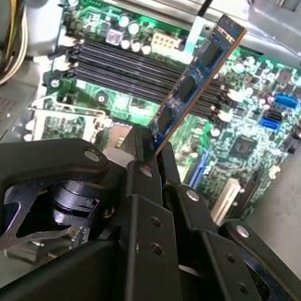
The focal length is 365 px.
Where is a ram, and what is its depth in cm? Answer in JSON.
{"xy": [198, 85], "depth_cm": 14.1}
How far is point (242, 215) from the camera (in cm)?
40.3
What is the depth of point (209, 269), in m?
0.09
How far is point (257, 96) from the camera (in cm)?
33.3
